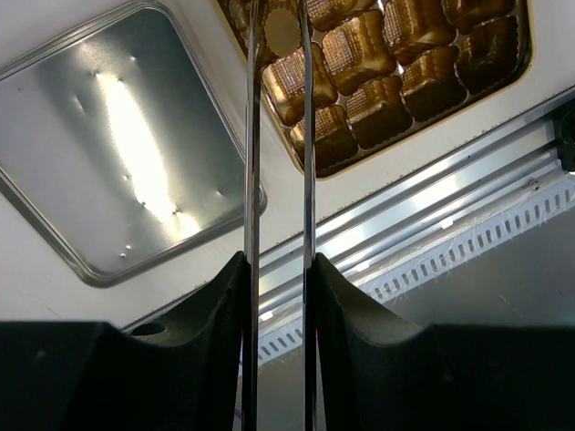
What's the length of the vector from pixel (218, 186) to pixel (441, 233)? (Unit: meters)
0.230 m
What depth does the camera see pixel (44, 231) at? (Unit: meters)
0.305 m
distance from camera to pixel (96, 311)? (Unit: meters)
0.349 m
